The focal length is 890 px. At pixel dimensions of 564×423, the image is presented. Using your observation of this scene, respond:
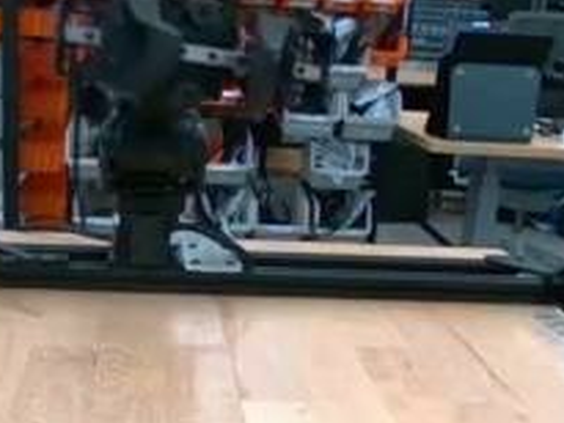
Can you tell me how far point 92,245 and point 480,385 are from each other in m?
0.360

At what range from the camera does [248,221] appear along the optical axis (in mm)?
2336

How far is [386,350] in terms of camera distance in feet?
2.148

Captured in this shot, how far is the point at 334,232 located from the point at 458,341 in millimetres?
1717

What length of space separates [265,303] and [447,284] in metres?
0.161

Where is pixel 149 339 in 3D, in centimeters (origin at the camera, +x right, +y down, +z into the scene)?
(-9.6, 9.2, 63.1)

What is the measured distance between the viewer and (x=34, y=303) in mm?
681

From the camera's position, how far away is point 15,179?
2546 millimetres

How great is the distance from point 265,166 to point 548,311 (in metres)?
1.627

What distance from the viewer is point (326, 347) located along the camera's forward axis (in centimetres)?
65.0

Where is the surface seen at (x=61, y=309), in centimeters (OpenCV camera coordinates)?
(-17.2, 7.6, 67.9)

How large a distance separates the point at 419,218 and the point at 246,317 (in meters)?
2.832

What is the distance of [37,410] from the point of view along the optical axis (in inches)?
19.90

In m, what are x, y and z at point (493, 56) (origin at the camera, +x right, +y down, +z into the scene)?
(0.497, -0.363, 2.260)

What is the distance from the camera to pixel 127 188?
0.726m

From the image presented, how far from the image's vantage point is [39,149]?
2552mm

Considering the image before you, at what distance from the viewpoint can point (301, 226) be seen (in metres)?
2.393

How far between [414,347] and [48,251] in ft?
1.074
